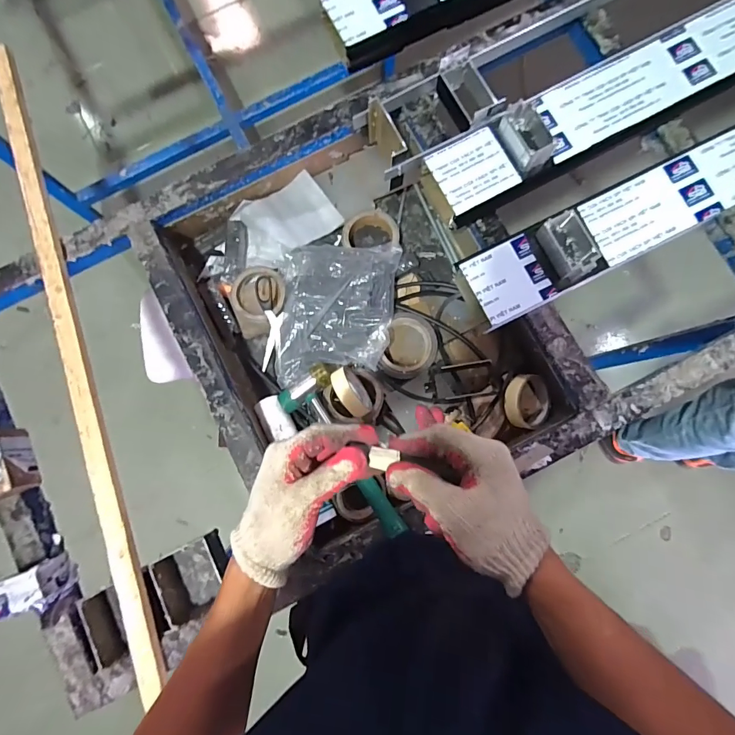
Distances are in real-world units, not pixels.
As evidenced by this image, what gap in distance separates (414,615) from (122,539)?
43.9cm

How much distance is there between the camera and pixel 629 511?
1391 mm

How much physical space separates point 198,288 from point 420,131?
1.509ft

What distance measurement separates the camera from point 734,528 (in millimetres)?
1319

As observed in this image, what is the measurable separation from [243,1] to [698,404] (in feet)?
7.700

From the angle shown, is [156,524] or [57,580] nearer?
[57,580]

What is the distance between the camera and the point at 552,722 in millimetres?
241

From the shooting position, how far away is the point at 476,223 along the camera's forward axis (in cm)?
64.5

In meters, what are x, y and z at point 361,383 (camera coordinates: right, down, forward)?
(-0.010, 0.026, 0.692)

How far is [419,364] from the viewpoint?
681mm

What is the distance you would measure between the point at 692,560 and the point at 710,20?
1.437 meters

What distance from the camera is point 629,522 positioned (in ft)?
4.575

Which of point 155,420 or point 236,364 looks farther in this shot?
point 155,420

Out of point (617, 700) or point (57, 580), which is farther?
point (57, 580)

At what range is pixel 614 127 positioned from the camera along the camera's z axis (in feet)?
1.965

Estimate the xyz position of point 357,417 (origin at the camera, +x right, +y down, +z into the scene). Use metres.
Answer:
(-0.015, 0.080, 0.657)

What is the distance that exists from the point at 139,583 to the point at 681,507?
5.066 ft

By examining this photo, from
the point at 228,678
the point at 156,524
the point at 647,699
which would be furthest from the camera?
the point at 156,524

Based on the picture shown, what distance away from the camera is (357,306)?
2.196 feet

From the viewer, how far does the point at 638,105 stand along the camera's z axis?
60.3cm

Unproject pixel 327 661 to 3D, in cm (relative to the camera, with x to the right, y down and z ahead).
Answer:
(-3.2, 23.3, 32.6)

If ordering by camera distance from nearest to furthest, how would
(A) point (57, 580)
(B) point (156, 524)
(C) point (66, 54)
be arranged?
(A) point (57, 580)
(B) point (156, 524)
(C) point (66, 54)

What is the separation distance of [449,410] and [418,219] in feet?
1.163
